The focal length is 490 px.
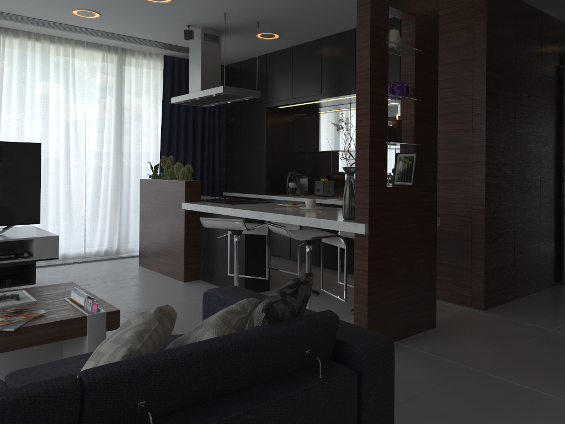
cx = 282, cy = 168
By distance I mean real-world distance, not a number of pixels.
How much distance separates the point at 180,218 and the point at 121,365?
3592 millimetres

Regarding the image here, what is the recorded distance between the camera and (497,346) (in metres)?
3.00

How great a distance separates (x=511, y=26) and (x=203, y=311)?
3.41 metres

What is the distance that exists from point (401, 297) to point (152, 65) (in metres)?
4.57

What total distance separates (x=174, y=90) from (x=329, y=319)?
5337 millimetres

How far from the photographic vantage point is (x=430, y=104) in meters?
3.31

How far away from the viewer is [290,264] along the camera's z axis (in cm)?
556

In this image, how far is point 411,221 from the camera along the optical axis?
10.4 feet

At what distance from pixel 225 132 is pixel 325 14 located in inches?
109

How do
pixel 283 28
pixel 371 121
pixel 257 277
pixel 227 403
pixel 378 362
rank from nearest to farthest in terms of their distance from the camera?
pixel 227 403, pixel 378 362, pixel 371 121, pixel 257 277, pixel 283 28

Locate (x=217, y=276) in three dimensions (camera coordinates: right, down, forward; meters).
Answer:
(-0.60, 1.00, 4.51)

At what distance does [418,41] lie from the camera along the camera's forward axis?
127 inches

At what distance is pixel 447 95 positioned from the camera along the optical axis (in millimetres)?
4044

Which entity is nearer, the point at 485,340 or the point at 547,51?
the point at 485,340

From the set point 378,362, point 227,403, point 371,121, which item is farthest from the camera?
point 371,121

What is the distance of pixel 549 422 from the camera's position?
210cm

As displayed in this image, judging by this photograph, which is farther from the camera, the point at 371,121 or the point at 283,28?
the point at 283,28

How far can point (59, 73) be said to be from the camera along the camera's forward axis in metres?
5.55

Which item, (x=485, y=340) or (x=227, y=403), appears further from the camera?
(x=485, y=340)

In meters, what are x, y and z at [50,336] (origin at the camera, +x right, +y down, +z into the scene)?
(-1.10, 0.80, 2.31)

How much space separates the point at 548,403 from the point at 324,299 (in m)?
2.01

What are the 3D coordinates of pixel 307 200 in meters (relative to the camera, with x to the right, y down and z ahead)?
(0.20, 0.25, 3.89)

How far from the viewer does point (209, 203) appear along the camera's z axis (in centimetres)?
446
